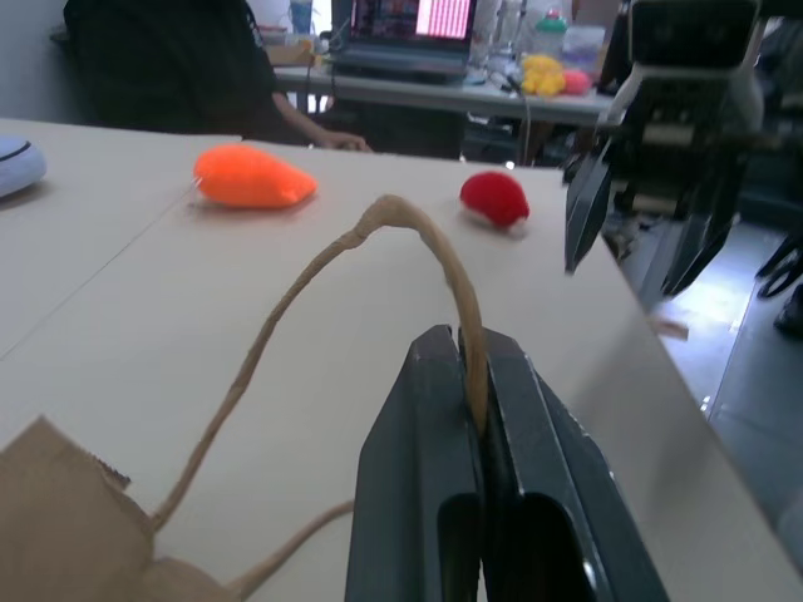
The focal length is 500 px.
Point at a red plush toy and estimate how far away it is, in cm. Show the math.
Position in the image: (496, 200)
Opposite edges: (468, 179), (527, 216)
Apparent span = sqrt((527 - 468)**2 + (216 - 179)**2) = 70 px
True span ~ 6.8 cm
Depth = focal length * true span / apparent span = 500 * 6.8 / 70 = 48.6 cm
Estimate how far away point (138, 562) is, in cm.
18.0
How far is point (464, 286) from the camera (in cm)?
7.6
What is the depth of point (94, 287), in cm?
39.0
